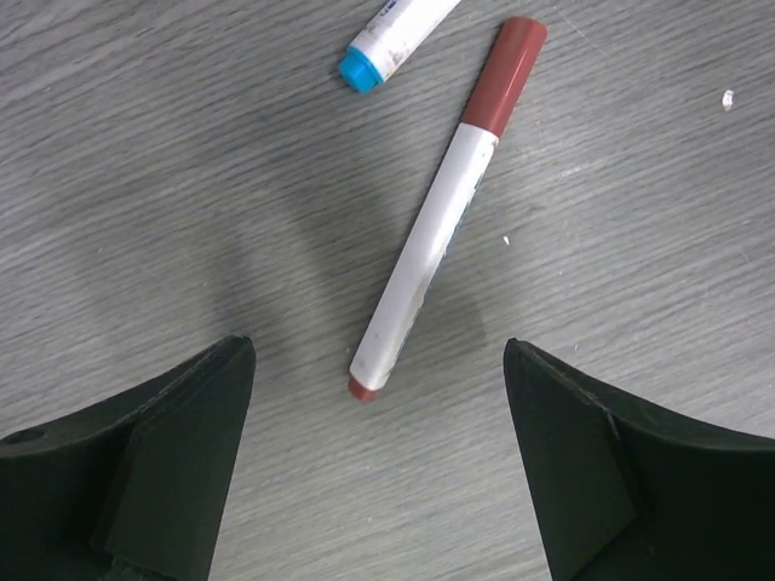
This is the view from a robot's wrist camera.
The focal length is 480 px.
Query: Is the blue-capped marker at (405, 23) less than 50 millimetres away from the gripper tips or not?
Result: No.
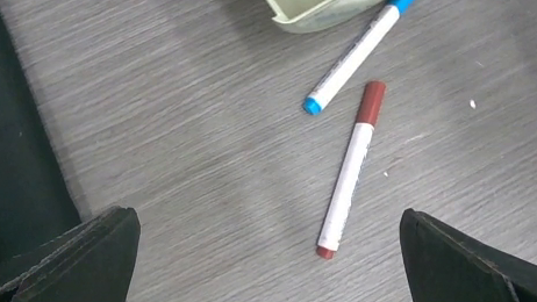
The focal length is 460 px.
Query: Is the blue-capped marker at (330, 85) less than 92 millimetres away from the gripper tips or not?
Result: No.
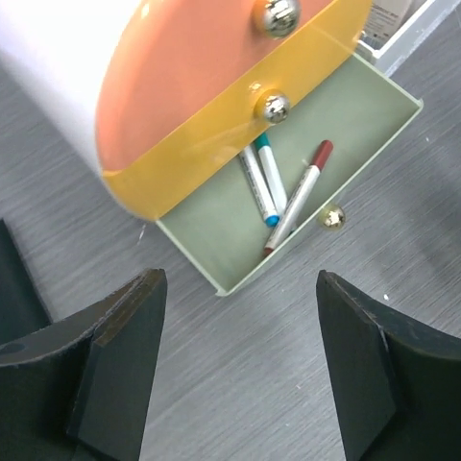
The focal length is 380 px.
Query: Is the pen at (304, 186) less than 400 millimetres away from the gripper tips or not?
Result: Yes.
